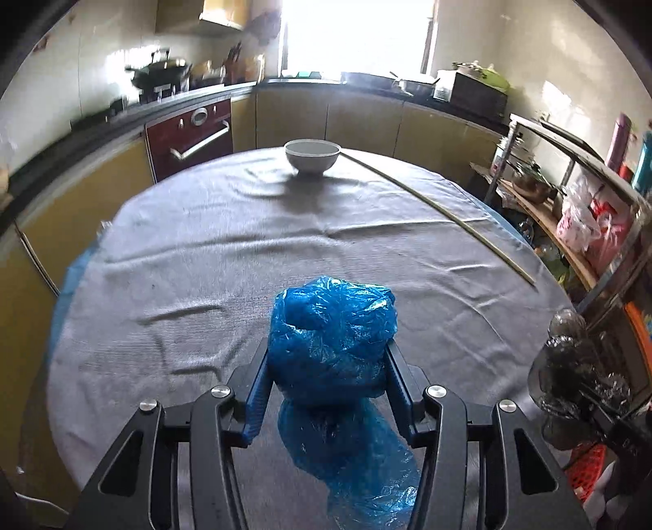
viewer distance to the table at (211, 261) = 29.6 centimeters
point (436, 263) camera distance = 33.0 centimeters
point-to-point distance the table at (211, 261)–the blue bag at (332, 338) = 25.2 centimeters
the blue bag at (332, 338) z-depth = 9.9 centimeters
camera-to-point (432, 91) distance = 125.5 centimeters
